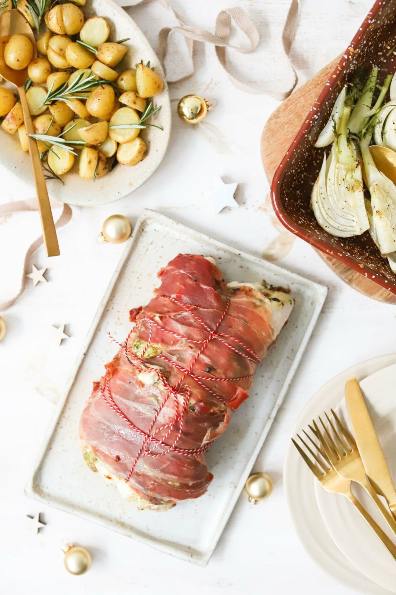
Question: Using depth, how far is the rosemary sprig near (x=73, y=89) from the roasted baby potato near (x=123, y=120) in centimetres? Leave out the unit.
Answer: 6.2

Question: Pixel (x=223, y=387) to pixel (x=327, y=52), how far in centimetres? Leave out the unit.
Answer: 39.1

Question: What's the camera depth reading for the roasted baby potato near (x=123, y=120) in centimetres? Leave out the unit.
Answer: 75.1

Question: How far apart are pixel (x=117, y=431) and pixel (x=190, y=13) in real space, point to point in centimetres? Leave out the unit.
Answer: 47.0

Question: From the camera, how far is the rosemary sprig near (x=73, y=89) in centimetres? Leave out the unit.
Answer: 74.0

